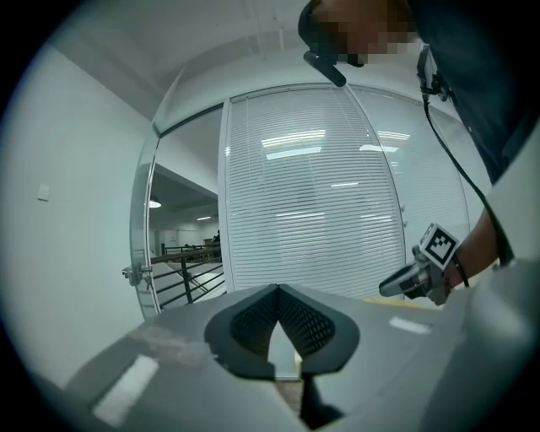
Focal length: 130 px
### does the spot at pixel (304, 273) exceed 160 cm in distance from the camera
Nope.

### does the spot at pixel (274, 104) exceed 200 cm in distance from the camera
Nope.

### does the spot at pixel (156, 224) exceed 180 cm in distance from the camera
Yep.

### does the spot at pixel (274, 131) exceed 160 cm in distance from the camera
Nope.

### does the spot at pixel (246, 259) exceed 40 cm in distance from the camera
Yep.

